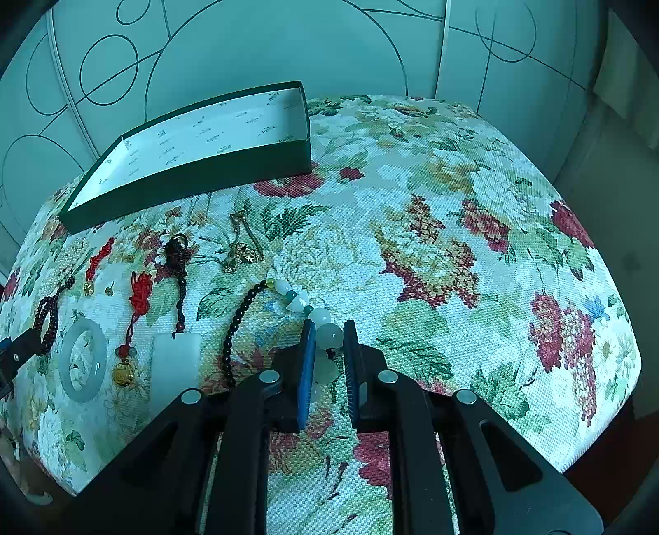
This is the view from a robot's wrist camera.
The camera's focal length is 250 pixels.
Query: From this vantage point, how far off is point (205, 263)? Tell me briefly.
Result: Looking through the camera, point (205, 263) is about 16.5 centimeters away.
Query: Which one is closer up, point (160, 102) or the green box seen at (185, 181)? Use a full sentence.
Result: The nearer to the camera, of point (160, 102) and the green box seen at (185, 181), is the green box seen at (185, 181).
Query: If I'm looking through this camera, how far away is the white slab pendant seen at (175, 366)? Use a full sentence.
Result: The camera sees the white slab pendant seen at (175, 366) at a depth of 11.8 centimeters.
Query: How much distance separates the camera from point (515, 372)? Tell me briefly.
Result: Point (515, 372) appears at a camera distance of 11.2 centimeters.
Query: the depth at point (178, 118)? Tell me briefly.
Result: The distance from the camera to point (178, 118) is 30.5 centimeters.
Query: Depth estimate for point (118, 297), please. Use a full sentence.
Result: Relative to the camera, point (118, 297) sits at a depth of 15.0 centimeters.
